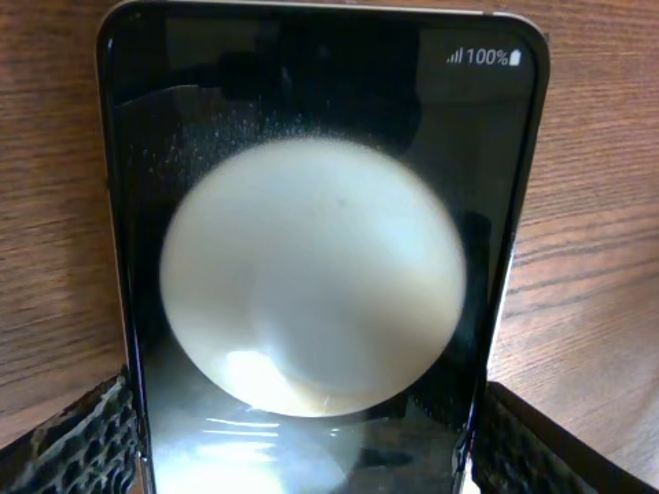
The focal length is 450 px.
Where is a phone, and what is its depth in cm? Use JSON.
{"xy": [412, 83], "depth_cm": 7.3}
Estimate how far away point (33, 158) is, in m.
0.08
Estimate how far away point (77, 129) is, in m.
0.08
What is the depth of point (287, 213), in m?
0.08
